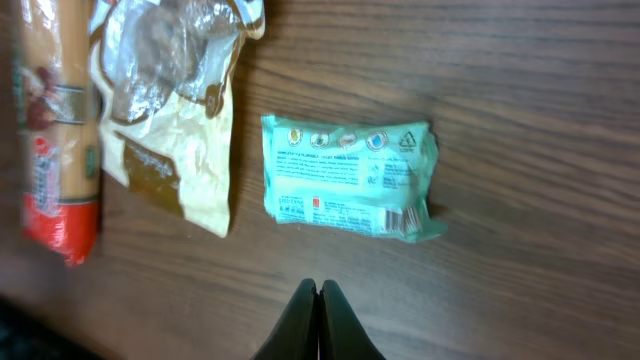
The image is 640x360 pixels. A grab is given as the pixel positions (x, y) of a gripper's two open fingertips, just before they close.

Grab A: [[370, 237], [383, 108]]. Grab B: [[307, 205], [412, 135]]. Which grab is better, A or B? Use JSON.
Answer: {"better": "A", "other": "too_narrow"}

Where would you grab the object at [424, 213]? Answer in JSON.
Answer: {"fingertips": [[341, 231], [372, 107]]}

